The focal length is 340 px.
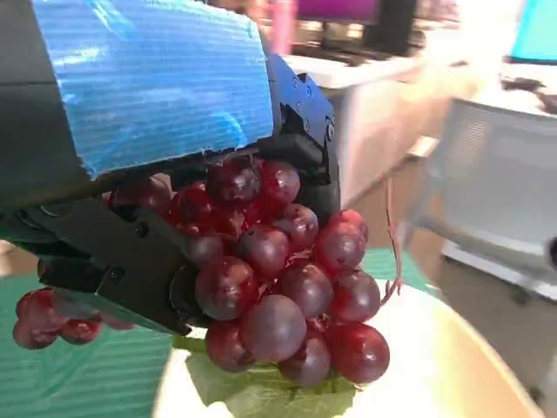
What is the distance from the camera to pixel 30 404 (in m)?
0.25

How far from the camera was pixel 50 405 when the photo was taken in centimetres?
25.4

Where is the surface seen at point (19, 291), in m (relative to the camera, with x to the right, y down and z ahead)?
(-0.265, 0.082, 0.348)

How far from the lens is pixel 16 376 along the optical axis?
27.1 centimetres

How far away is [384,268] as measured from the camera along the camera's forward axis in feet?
1.38

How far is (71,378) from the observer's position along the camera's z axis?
0.892 feet

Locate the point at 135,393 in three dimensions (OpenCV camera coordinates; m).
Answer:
(-0.111, 0.142, 0.264)

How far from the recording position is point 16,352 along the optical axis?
288mm

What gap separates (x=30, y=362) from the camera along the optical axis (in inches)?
11.09

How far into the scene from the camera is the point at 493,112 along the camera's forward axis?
0.78 meters

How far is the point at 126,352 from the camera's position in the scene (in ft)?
0.96
